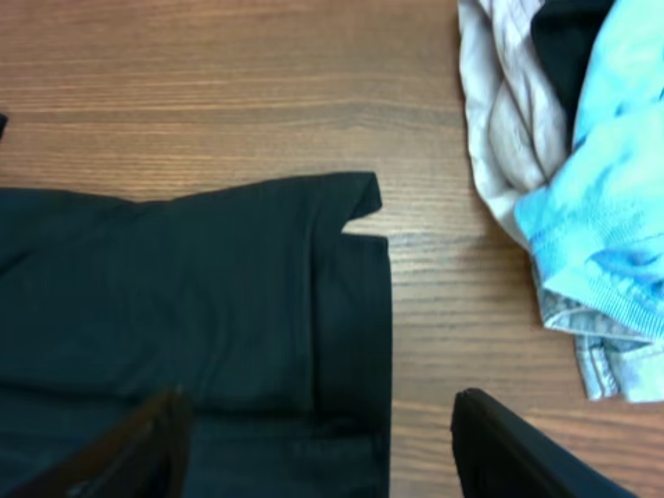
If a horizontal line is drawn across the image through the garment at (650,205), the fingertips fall below it.
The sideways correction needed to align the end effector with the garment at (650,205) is 141 mm to the right.
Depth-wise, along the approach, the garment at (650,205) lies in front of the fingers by 110 mm.
